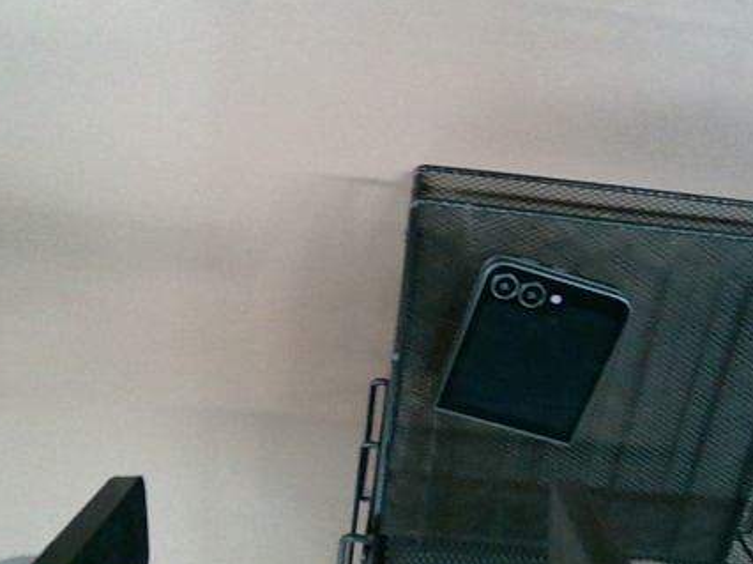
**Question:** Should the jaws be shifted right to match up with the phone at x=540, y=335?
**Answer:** Yes.

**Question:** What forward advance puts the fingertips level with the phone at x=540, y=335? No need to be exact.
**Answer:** Roughly 155 millimetres.

